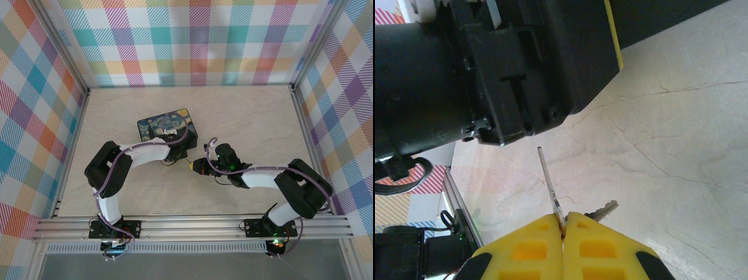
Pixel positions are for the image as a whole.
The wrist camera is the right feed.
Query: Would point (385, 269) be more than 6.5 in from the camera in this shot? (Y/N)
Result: Y
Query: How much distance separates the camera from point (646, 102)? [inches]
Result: Approximately 6.0 in
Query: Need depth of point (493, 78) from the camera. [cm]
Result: Approximately 7.8 cm
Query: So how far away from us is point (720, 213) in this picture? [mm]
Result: Approximately 111 mm
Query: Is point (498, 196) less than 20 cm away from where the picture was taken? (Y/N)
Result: N
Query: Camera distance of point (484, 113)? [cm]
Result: Approximately 8.9 cm
